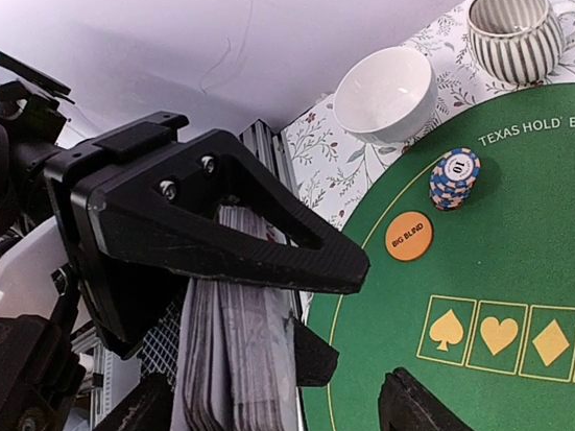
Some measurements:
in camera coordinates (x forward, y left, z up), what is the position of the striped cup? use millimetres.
238, -218, 146
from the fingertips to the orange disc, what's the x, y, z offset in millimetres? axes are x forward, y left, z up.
229, -131, 31
